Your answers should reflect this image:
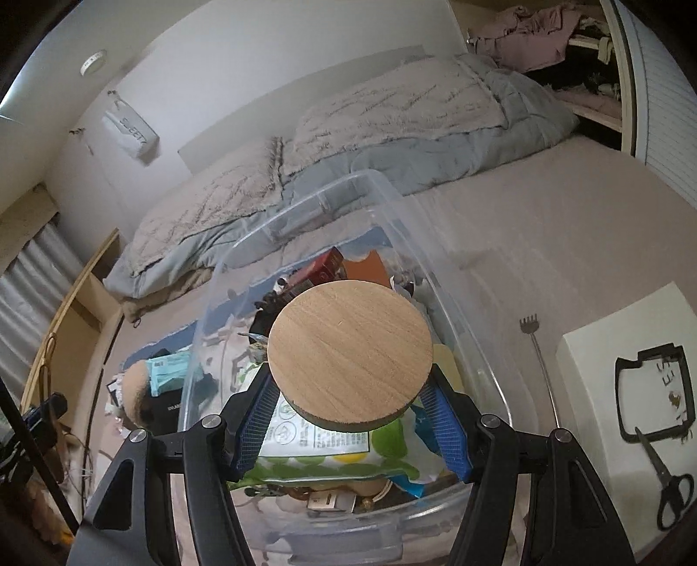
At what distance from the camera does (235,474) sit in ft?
0.20

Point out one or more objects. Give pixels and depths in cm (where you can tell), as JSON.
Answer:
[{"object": "green-and-white packet", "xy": [322, 448], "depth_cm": 14.3}, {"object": "clear plastic bin", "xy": [461, 330]}, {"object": "red box", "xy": [324, 265], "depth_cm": 32.2}, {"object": "round wooden disc", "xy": [350, 353], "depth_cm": 9.9}]

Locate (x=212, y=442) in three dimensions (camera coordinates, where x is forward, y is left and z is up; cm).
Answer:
(6.5, 4.2, -4.3)

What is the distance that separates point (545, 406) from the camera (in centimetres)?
24.8

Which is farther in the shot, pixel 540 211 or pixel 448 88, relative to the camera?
pixel 448 88

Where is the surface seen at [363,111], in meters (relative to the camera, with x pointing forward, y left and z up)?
(0.647, -0.035, 0.551)

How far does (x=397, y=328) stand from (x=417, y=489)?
0.425 ft

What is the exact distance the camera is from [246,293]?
2.039 ft

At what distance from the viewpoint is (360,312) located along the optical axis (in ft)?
0.37

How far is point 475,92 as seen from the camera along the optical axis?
548 mm

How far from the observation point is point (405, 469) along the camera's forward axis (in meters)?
0.13

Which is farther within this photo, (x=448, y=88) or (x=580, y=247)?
(x=448, y=88)

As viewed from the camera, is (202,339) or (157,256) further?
(157,256)

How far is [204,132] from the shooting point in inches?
33.37

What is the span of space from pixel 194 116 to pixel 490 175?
1127mm

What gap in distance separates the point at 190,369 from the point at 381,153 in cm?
67.4

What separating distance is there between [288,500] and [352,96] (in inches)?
39.48

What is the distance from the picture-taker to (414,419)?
0.561 feet
